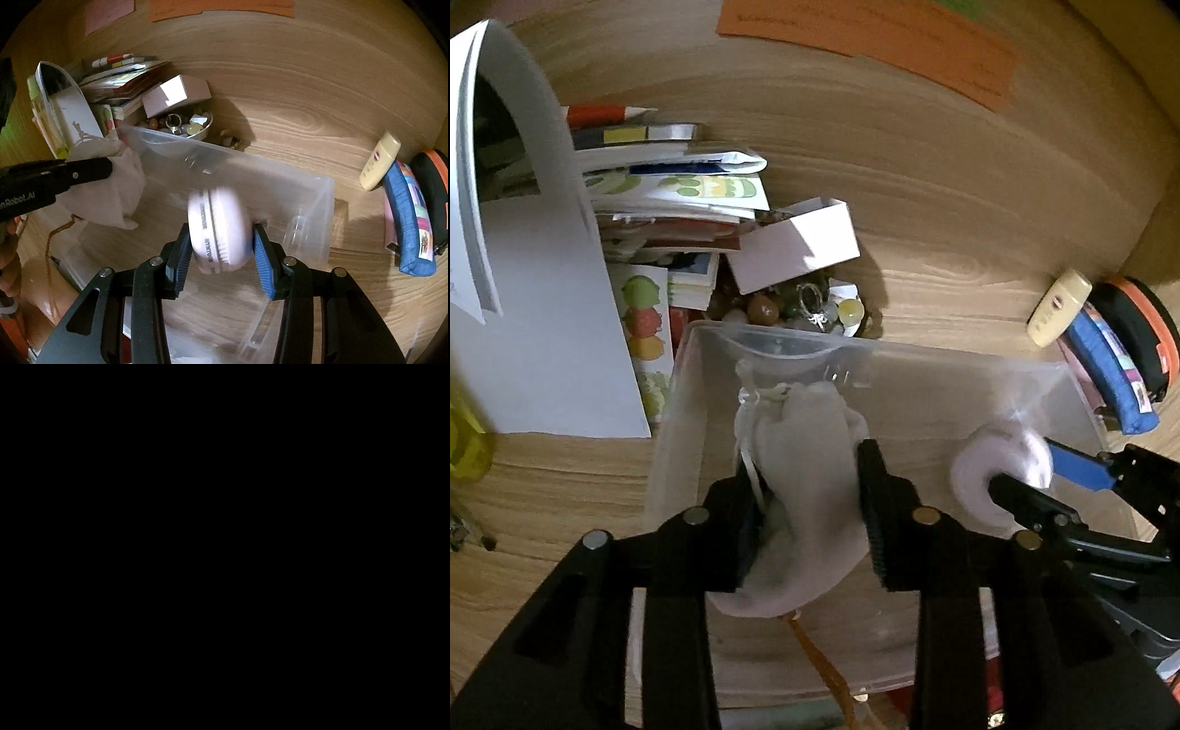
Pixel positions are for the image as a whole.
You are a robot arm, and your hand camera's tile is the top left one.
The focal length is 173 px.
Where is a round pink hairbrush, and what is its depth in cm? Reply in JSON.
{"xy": [221, 207], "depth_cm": 10.0}
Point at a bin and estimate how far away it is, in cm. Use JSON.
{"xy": [252, 160], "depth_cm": 14.2}
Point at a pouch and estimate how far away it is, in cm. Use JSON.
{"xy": [112, 179], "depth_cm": 13.4}
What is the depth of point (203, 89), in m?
0.214
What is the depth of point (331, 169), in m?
0.239
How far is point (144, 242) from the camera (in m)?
0.170
